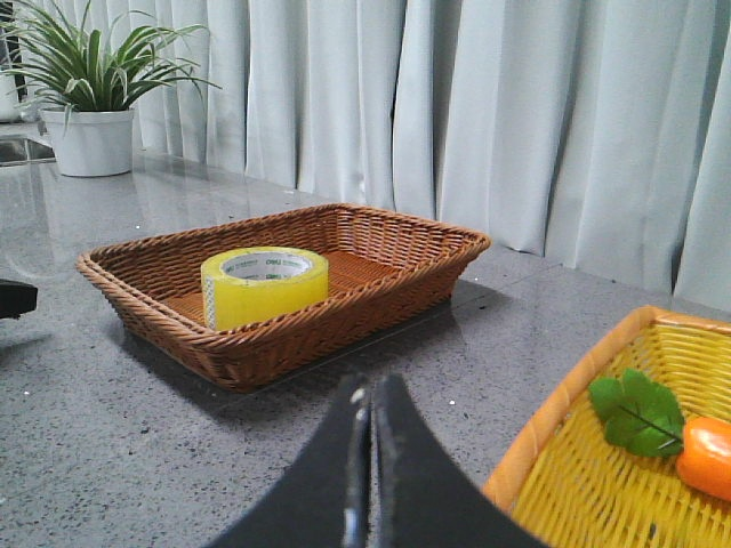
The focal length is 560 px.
From the camera's point of view, how much farther is point [564, 277] than point [364, 356]? [centimetres] Answer: 19.3
Estimate the distance that separates point [564, 277] and point [364, 356]. [centimetres] Answer: 30.8
Please tell me the depth of point [412, 59] as seen from the camera. [centimetres] Answer: 79.1
